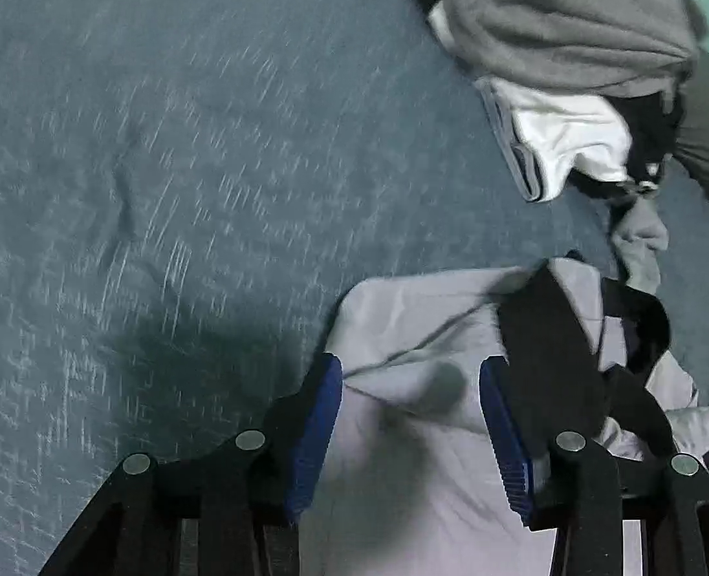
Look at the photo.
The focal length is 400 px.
### Point <489, 55> — depth (millimeters)?
332 mm

### For point <697, 11> and point <260, 505>, whose distance to the camera is larger?
Point <697, 11>

### is point <431, 333> closer than 100 mm to the camera
Reply YES or NO.
NO

### For point <647, 329> and point <322, 293>, which is farther from the camera?
Point <647, 329>

### Estimate depth: point <116, 212>. Answer in millimeters.
180 mm

